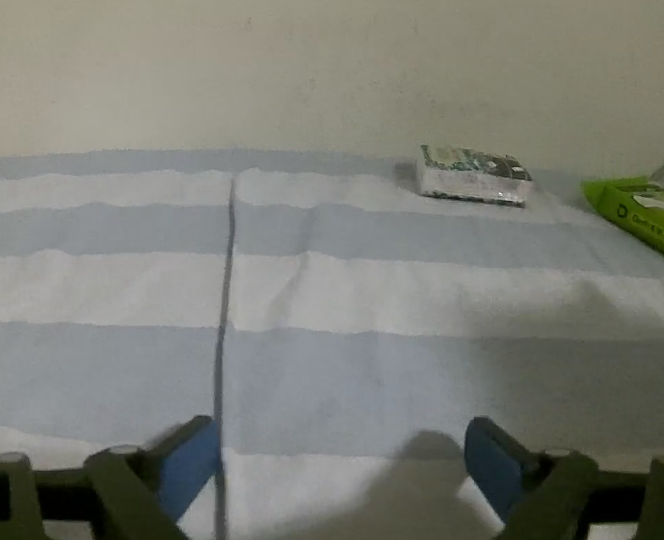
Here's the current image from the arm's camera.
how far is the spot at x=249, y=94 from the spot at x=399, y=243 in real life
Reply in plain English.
The 3D distance between the spot at x=399, y=243 and the spot at x=249, y=94 comes to 19.3 cm.
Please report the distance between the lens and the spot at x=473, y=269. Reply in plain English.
From where the picture was taken, the spot at x=473, y=269 is about 25.5 cm away.
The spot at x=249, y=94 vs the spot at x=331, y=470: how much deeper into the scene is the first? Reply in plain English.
How much farther the spot at x=249, y=94 is than the spot at x=331, y=470 from the camera: 23.2 cm.
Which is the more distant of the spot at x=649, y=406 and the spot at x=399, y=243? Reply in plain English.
Measured from the camera, the farther of the spot at x=649, y=406 and the spot at x=399, y=243 is the spot at x=399, y=243.
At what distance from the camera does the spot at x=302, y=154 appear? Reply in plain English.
The spot at x=302, y=154 lies at roughly 39.0 cm from the camera.
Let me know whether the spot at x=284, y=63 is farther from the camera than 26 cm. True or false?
True.
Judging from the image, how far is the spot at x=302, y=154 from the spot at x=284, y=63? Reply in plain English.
The distance separating the spot at x=302, y=154 and the spot at x=284, y=63 is roughly 7.3 cm.
